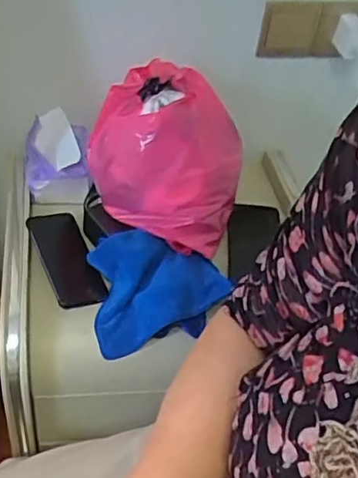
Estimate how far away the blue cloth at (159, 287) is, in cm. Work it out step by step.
Edge pixels: (87, 257), (231, 286)
Actual size ≈ 20.5 cm
Apparent size = sqrt((231 - 87)^2 + (286 - 257)^2) = 147 px
Focal length ≈ 580 px
Depth = focal length * actual size / apparent size = 580 * 20.5 / 147 = 80.9 cm
